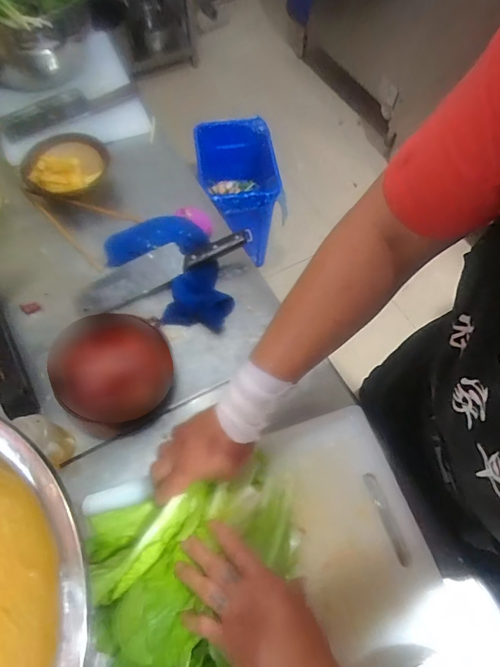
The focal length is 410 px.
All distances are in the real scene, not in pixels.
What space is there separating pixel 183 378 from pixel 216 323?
4.09 inches

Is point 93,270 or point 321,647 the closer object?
point 321,647

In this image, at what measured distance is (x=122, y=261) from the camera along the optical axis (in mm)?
712

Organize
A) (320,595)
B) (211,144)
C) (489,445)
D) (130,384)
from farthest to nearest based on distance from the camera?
(211,144), (130,384), (320,595), (489,445)

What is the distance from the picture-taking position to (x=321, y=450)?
0.571 metres

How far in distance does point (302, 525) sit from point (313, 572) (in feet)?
0.169

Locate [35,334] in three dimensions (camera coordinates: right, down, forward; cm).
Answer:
(-34.8, 0.2, 67.3)

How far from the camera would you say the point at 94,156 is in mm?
819

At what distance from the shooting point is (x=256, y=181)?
1495 millimetres

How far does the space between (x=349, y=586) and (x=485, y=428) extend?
0.294 metres

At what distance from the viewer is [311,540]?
0.517 meters

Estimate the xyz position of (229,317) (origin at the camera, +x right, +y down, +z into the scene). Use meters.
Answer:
(-0.034, -0.026, 0.677)

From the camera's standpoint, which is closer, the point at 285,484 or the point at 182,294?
the point at 285,484

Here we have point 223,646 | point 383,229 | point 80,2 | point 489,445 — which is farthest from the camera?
point 80,2

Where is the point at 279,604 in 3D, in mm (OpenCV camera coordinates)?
(29, 266, 406)

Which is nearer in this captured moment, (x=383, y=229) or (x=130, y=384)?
(x=383, y=229)

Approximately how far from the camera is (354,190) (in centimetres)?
183.3

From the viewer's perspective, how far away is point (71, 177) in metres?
0.787

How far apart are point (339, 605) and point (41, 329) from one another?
1.926 ft

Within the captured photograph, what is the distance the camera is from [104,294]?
2.293 ft

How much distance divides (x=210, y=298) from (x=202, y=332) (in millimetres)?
59

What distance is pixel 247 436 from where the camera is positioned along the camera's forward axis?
444 millimetres

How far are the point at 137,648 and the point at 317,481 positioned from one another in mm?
273
